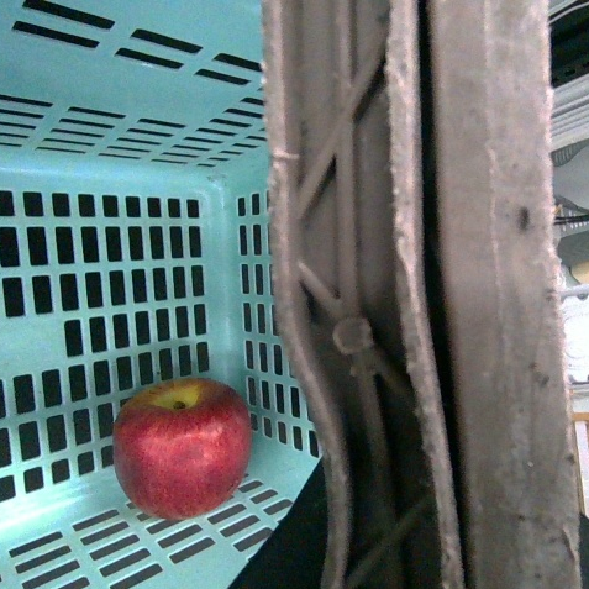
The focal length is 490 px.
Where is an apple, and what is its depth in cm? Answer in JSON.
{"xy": [182, 445], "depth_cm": 26.3}
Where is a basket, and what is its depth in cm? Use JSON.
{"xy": [95, 247], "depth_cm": 29.4}
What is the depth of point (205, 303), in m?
0.35
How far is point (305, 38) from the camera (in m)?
0.08
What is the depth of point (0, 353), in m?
0.27
